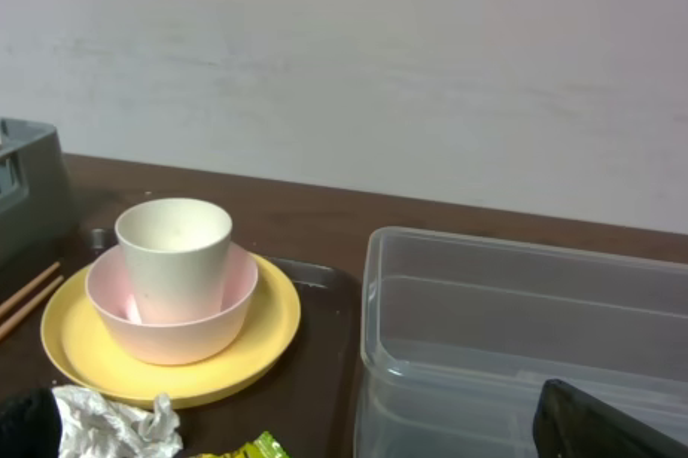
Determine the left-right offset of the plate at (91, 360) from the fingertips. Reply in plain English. The arm's lateral step to align the jaws with the plate at (91, 360) is 13.3cm to the left.
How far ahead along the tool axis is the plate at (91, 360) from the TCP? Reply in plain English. In the gripper's forward direction, the gap from the tips to the plate at (91, 360) measures 19.1cm.
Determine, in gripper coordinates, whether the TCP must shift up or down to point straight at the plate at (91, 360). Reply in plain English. For pointing at the plate at (91, 360), the required vertical shift in the end effector's frame is down.
